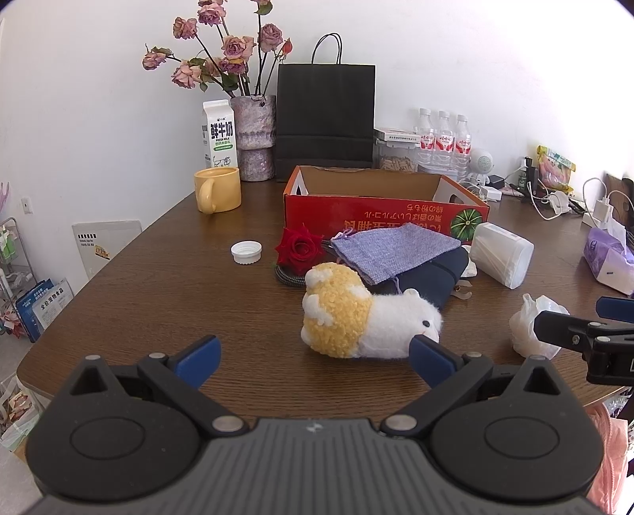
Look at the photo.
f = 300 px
[request] Would it be incorrect to say the lilac cloth pouch @ (392,246) sits farther from the lens than the yellow mug?
[reply] yes
[request] If a portrait-mode effect kept the foreground crisp and blurred the background, which of the lilac cloth pouch @ (392,246) or the yellow mug would end up blurrier?
[reply] the yellow mug
[request] If the white bottle cap @ (246,251) were slid straight toward the lilac cloth pouch @ (392,246), would it move right or left across the image?
[reply] right
[request] Which is safer from a crop that removes the top part of the photo, the yellow mug or the dark navy pouch @ (431,273)?
[reply] the dark navy pouch
[request] Which way should the gripper drift, left or right, to bump into the dark navy pouch @ (431,273)?
[reply] right
